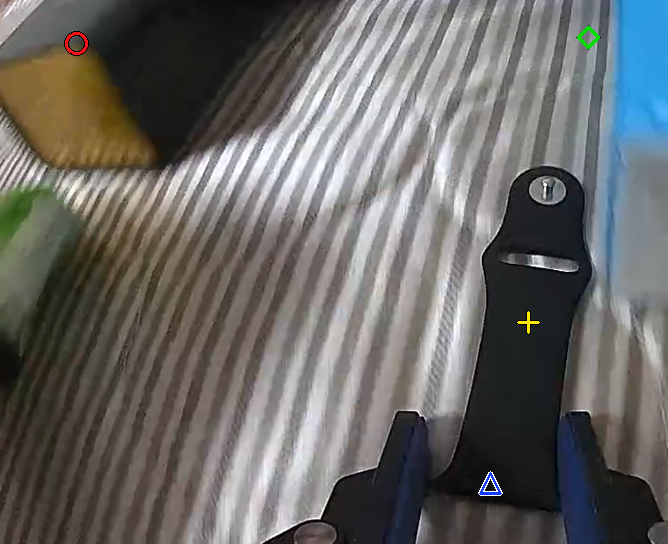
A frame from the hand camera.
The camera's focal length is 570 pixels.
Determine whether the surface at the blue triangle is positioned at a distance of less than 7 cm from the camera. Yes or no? No.
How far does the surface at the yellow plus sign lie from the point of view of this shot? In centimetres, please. 12.9 cm.
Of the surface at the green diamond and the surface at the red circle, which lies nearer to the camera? The surface at the red circle.
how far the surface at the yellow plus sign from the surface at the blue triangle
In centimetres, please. 4.1 cm.
